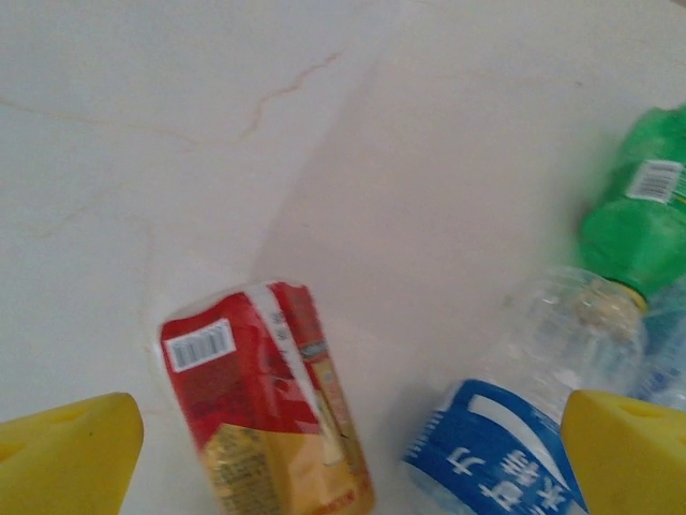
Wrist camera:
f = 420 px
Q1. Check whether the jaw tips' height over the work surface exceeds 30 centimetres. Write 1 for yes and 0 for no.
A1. 0

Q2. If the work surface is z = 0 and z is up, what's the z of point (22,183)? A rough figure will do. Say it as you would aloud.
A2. zero centimetres

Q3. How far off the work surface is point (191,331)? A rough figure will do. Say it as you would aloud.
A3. six centimetres

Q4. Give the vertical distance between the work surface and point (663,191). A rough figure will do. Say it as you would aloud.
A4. six centimetres

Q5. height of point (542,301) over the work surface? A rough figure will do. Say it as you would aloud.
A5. five centimetres

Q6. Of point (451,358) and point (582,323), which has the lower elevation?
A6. point (451,358)

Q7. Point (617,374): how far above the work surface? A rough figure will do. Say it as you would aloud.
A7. six centimetres

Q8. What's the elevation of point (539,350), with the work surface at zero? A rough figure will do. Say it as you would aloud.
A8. five centimetres

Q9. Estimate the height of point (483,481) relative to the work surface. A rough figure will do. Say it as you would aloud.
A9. six centimetres

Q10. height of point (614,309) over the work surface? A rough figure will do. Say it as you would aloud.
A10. six centimetres

